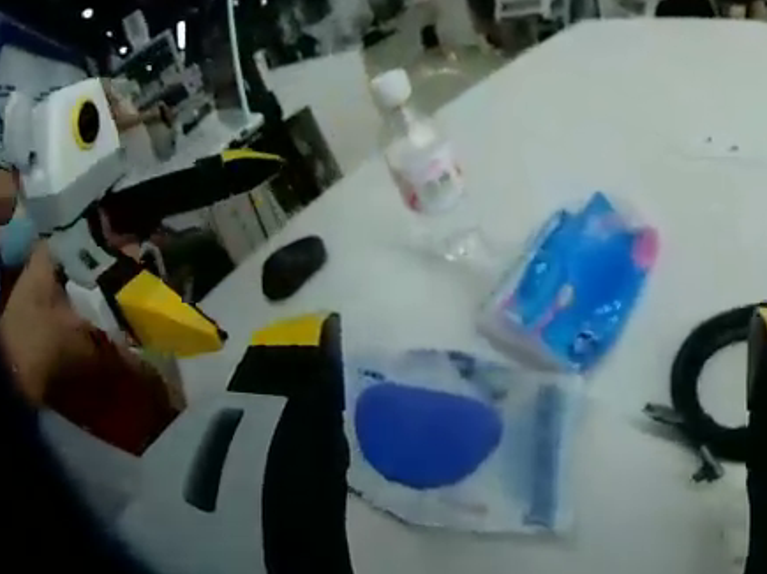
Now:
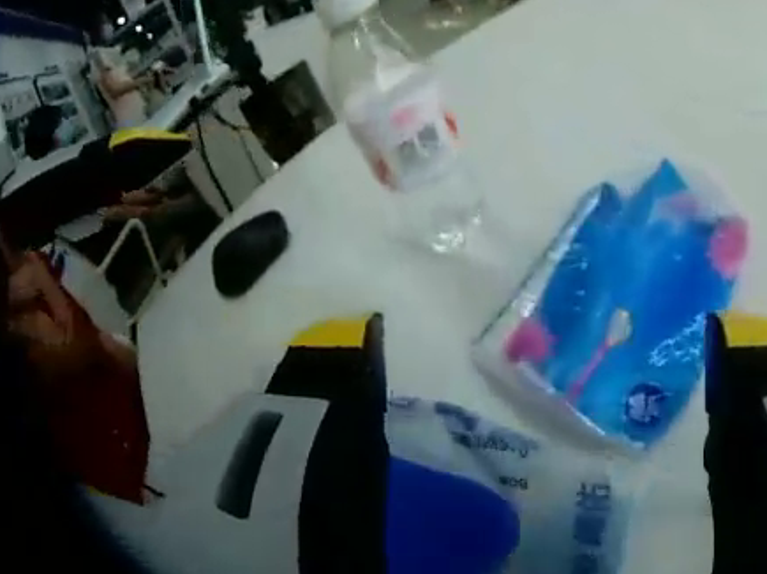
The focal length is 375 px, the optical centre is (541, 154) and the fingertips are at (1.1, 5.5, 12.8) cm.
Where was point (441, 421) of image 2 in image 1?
[451, 362]
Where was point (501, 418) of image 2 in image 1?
[491, 357]
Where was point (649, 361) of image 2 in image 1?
[588, 320]
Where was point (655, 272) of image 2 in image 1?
[590, 264]
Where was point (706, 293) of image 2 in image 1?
[629, 278]
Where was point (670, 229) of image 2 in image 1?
[602, 238]
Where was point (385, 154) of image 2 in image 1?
[417, 189]
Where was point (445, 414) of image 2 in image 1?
[453, 358]
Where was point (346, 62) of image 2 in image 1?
[391, 128]
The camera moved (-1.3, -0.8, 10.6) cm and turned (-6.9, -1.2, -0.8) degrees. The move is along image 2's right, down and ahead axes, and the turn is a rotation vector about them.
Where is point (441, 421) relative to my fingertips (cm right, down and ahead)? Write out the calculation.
Match in image 1: (451, 362)
Lens distortion: too large to triangulate
Depth ~ 13.9 cm
Right of the camera ~ -4.7 cm
Down from the camera ~ 12.6 cm
Offset = (right, down, depth) - fingertips = (-4.7, 12.6, 13.9) - (1.1, 5.5, 12.8) = (-5.8, 7.1, 1.1) cm
Between the fingers? no
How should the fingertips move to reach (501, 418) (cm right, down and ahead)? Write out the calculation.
Match in image 1: (491, 357)
Lens distortion: too large to triangulate
Depth ~ 14.1 cm
Right of the camera ~ -1.9 cm
Down from the camera ~ 12.2 cm
Offset = (right, down, depth) - fingertips = (-1.9, 12.2, 14.1) - (1.1, 5.5, 12.8) = (-3.0, 6.7, 1.3) cm
Between the fingers? no
